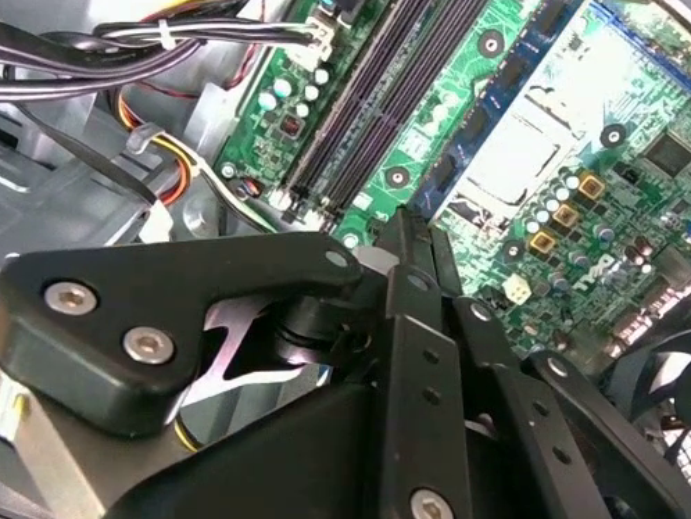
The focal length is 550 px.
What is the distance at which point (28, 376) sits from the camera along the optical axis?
0.237ft

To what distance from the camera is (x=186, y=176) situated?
26.4cm

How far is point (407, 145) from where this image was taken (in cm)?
27.1

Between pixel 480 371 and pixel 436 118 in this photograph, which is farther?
pixel 436 118

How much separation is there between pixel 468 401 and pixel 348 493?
42mm

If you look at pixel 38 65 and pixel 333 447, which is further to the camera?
pixel 38 65

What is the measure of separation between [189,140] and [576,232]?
8.10 inches

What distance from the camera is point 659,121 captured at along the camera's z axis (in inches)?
10.03

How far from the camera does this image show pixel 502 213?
27.8cm

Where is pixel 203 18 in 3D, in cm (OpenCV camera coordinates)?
(-5.0, -8.5, 20.1)

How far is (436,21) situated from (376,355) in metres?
0.19

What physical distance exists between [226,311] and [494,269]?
0.759 feet

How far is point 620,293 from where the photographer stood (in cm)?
30.1

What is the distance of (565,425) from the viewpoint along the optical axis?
91mm

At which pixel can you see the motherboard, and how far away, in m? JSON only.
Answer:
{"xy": [557, 104], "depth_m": 0.253}

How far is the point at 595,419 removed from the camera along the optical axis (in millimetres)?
104

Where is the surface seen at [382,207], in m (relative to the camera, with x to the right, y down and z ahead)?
(0.020, -0.027, 0.288)

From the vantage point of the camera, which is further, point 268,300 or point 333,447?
point 268,300
